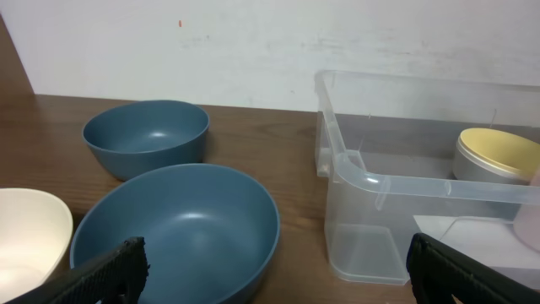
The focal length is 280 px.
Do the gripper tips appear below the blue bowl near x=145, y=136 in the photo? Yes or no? yes
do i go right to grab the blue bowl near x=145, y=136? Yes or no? no
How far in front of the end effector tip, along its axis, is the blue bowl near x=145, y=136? ~354 millimetres
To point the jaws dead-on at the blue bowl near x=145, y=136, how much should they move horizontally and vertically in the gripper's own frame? left 214 millimetres, then down 106 millimetres
